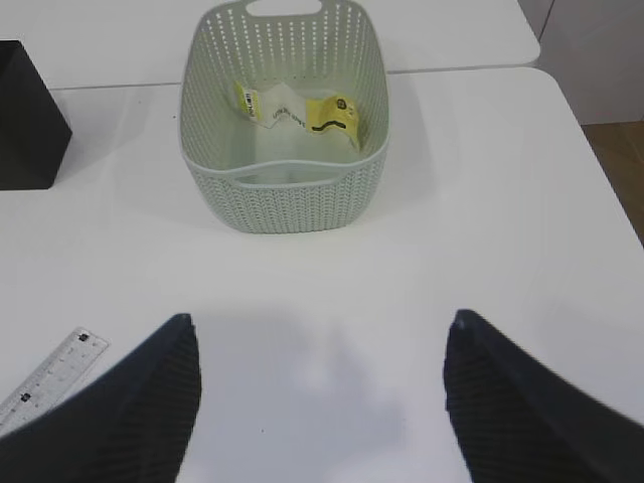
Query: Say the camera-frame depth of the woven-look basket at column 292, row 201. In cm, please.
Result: 36 cm.
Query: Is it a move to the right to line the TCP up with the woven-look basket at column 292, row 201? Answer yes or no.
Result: No.
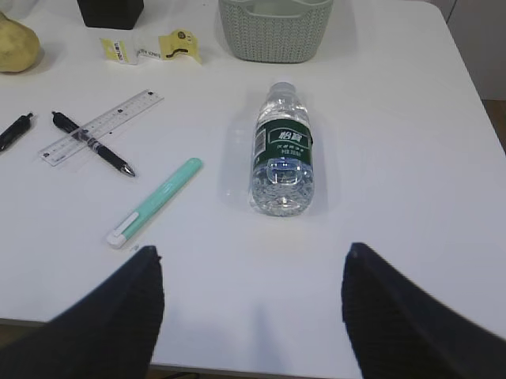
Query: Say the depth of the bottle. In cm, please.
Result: 37 cm.
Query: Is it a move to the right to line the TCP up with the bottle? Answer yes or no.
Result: Yes.
